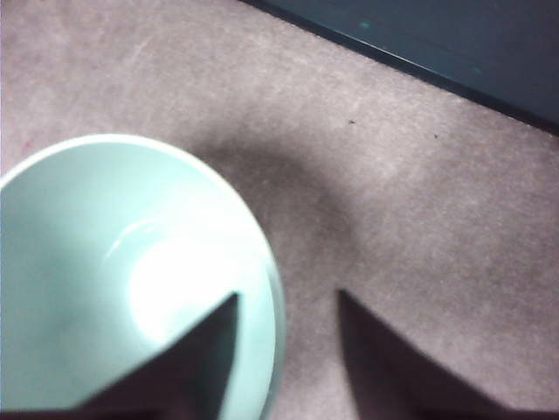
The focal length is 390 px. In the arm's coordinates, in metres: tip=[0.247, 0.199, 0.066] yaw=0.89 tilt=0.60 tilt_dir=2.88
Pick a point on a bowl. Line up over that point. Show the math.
Bowl: pixel (105, 289)
Going straight down, the gripper lands at: (289, 303)
Gap right in the picture ≈ -0.092 m
Gap up in the picture ≈ 0.003 m
Picture right, in the arm's axes = (cos(yaw), sin(yaw)) = (cos(0.89), sin(0.89)) = (0.629, 0.777)
Picture up, in the arm's axes = (-sin(yaw), cos(yaw)) = (-0.777, 0.629)
Move = gap right × picture right + gap up × picture up = -0.092 × (0.629, 0.777) + 0.003 × (-0.777, 0.629) = (-0.060, -0.070) m
New position = tip + move = (0.247, 0.199) + (-0.060, -0.070) = (0.187, 0.129) m
Length of the move = √((-0.060)² + (-0.070)²) = 0.092 m
Lined up before moving (within 0.02 m)? 0.092 ≥ 0.02, so no
